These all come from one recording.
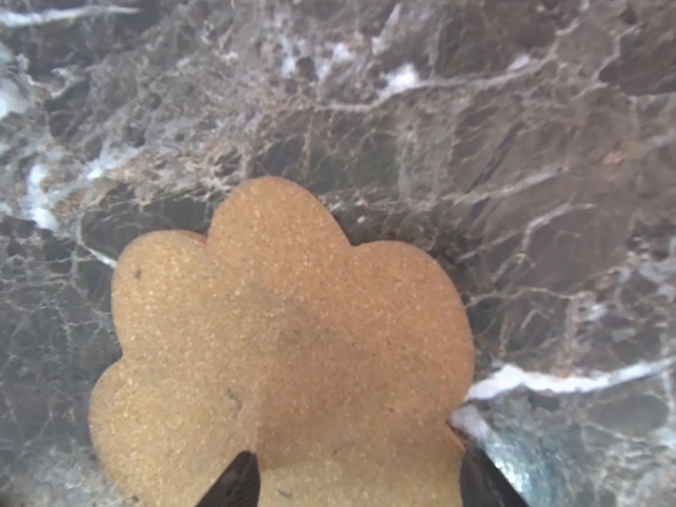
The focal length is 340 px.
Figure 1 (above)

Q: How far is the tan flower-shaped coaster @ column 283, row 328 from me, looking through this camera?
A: 98 mm
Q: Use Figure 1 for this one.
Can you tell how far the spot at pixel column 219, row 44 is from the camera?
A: 106 mm
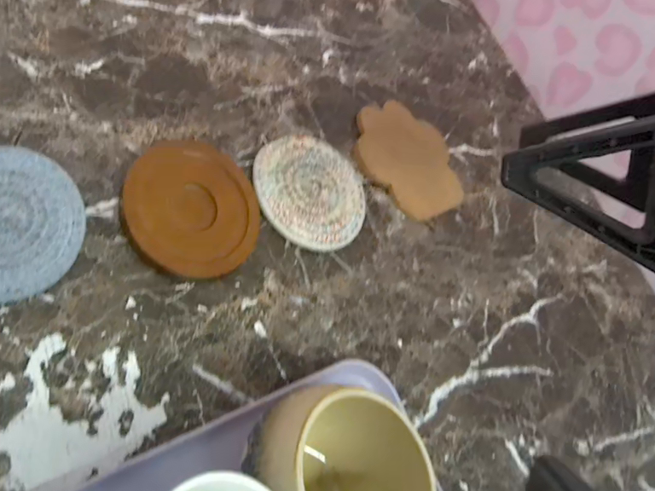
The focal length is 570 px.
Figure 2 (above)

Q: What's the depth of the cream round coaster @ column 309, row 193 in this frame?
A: 492 mm
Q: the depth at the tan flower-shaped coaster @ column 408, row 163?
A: 573 mm
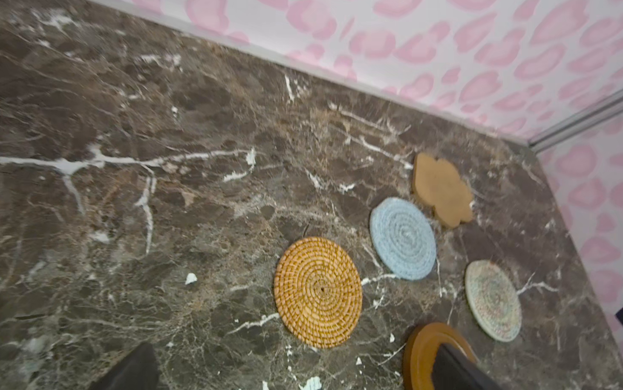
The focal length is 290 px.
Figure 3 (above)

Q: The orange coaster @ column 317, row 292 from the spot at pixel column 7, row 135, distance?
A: 312 mm
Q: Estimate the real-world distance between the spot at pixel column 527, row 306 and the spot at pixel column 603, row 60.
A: 427 mm
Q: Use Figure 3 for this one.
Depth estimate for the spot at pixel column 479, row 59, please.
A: 507 mm
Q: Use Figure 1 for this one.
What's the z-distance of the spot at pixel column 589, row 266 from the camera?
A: 93 mm
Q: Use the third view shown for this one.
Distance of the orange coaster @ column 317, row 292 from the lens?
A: 304 mm
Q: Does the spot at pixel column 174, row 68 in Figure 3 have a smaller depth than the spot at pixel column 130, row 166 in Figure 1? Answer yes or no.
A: no
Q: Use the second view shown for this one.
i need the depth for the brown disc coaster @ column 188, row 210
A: 425 mm
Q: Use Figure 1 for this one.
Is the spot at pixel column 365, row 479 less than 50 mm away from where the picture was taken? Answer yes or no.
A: no
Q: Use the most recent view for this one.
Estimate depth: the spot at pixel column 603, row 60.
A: 541 mm
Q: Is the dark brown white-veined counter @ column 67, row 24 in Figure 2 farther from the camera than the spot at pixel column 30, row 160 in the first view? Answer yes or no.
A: yes
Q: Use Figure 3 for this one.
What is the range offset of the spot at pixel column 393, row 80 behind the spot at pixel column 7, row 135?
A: 300 mm
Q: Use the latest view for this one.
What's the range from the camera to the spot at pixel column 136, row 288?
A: 232 mm
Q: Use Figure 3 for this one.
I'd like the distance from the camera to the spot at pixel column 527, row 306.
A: 471 mm
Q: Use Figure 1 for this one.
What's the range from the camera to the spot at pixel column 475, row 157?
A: 96 mm
